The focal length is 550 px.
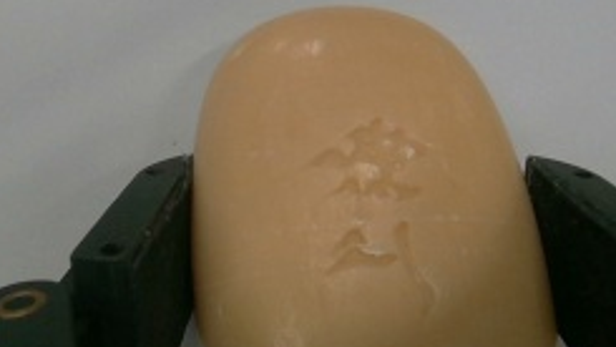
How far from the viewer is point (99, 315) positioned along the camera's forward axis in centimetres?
6.6

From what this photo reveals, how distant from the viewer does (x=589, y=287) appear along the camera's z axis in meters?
0.076

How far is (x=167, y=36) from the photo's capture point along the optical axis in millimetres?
126

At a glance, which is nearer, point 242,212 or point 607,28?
point 242,212

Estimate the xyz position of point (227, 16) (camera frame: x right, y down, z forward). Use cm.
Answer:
(-1.9, -3.7, 12.8)

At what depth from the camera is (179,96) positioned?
0.120m

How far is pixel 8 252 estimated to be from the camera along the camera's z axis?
0.107 m

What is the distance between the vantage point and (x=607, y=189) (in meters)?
0.082

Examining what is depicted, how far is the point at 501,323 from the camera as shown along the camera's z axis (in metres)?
0.073

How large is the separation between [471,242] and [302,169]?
0.025 m

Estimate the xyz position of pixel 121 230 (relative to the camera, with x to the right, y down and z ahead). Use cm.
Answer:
(-2.4, 0.7, 7.2)

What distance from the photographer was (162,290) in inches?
2.92

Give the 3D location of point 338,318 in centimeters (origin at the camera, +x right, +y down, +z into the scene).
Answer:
(0.4, 1.8, 7.0)

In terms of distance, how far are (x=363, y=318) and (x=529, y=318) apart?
0.082ft

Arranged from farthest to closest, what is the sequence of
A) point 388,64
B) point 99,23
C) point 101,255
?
1. point 99,23
2. point 388,64
3. point 101,255

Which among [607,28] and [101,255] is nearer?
[101,255]

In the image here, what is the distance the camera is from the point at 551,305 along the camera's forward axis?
3.25 inches

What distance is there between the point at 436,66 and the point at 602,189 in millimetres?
31

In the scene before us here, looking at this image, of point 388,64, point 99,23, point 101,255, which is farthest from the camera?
point 99,23

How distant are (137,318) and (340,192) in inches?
1.23
